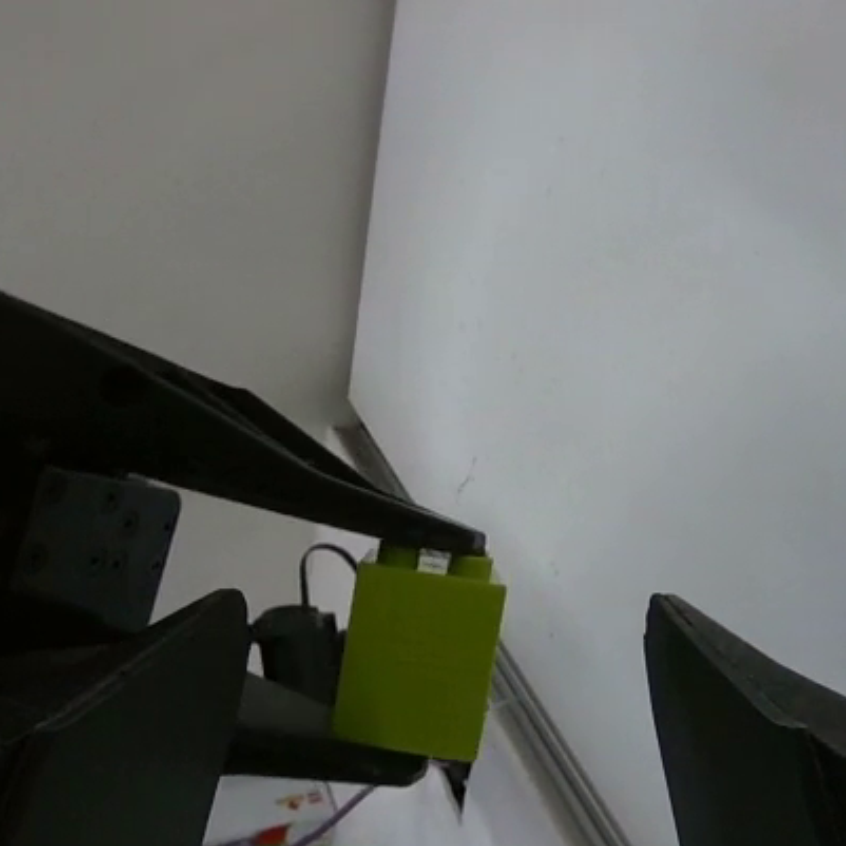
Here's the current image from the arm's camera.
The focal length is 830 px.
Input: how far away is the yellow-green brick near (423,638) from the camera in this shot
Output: Estimated at 17.3 centimetres.
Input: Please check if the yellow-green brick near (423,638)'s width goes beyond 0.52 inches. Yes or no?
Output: yes
